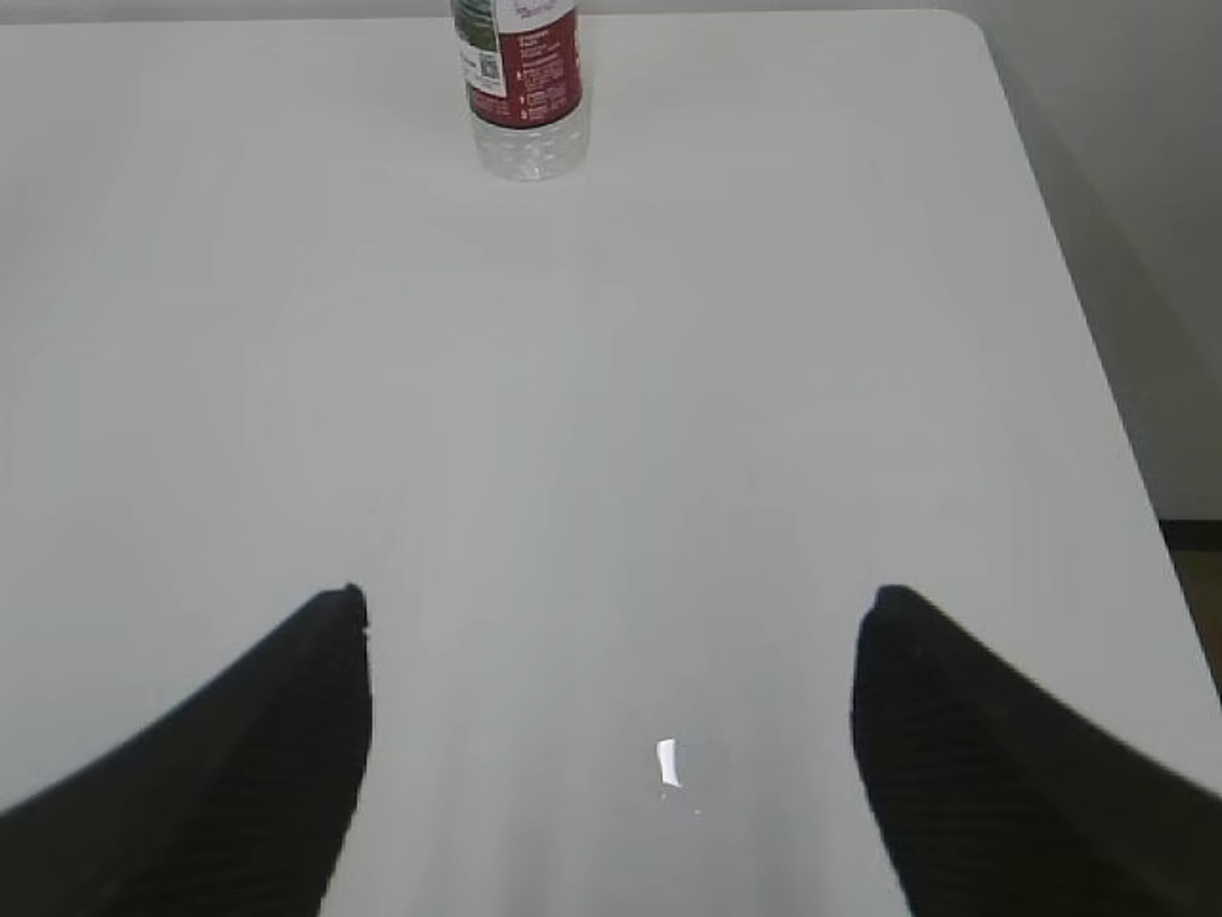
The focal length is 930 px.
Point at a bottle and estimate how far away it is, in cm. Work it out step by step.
Pixel: (520, 52)
Opposite edges: (469, 93), (581, 81)
Apparent span = sqrt((581 - 469)**2 + (93 - 81)**2) = 113 px
Physical span ~ 5.8 cm
Distance = focal length * physical span / apparent span = 930 * 5.8 / 113 = 47.7 cm
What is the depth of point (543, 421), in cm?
41.9
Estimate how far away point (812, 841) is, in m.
0.31
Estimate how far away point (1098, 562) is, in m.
0.37
